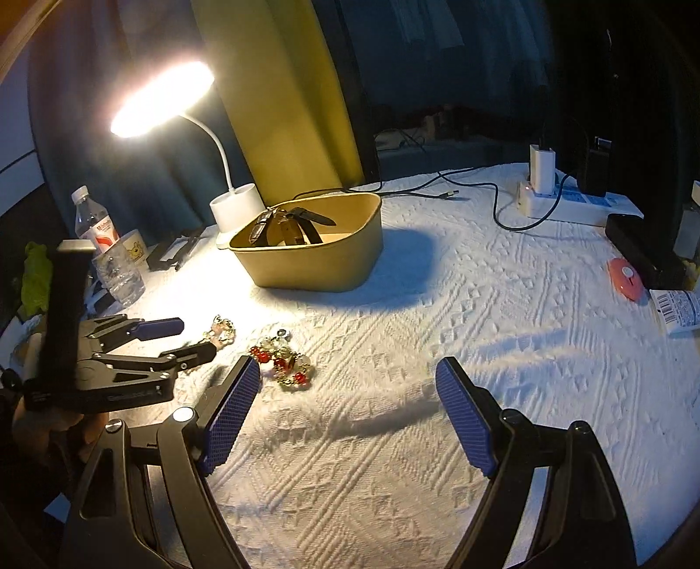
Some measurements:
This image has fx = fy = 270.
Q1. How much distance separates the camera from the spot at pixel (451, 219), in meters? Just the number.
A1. 0.308

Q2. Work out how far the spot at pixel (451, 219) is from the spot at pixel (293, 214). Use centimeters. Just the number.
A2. 19.3

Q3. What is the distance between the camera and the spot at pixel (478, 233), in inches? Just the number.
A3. 10.7

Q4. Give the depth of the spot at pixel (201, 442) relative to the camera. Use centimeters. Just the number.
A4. 6.1

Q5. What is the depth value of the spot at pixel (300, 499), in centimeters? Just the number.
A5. 11.4

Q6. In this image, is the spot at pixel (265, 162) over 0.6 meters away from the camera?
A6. No.

